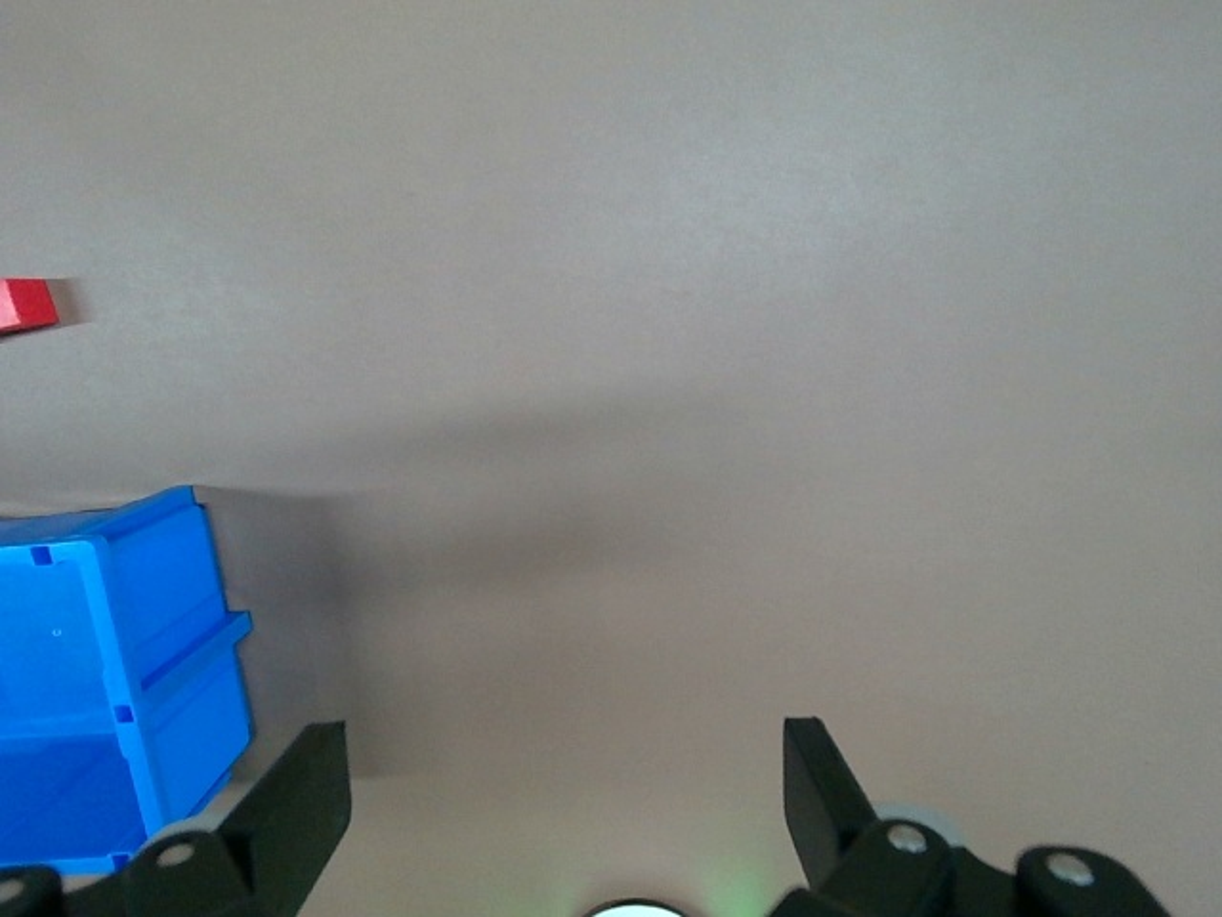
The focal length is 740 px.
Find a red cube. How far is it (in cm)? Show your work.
Position in the image: (31, 314)
Edge pixels: (29, 279), (29, 329)
Apparent size = 329 - 279 = 50 px
Actual size: about 3.9 cm
Distance = focal length * actual size / apparent size = 740 * 3.9 / 50 = 57.7 cm
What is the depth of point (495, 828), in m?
0.68
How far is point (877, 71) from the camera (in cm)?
52.0
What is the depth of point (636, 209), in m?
0.55
